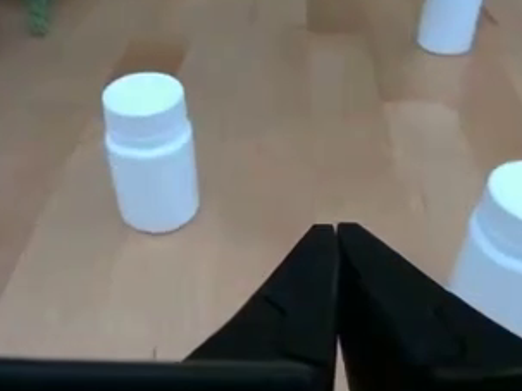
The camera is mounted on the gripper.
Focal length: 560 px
Q1. Should the camera pan left to bring the bottle at pixel (149,130) to the centre of the shot?
A1. yes

Q2. Which side of centre would the bottle at pixel (149,130) appear on in a copy of this photo wrongly mirrored left-to-right twice, left or right?
A2. left

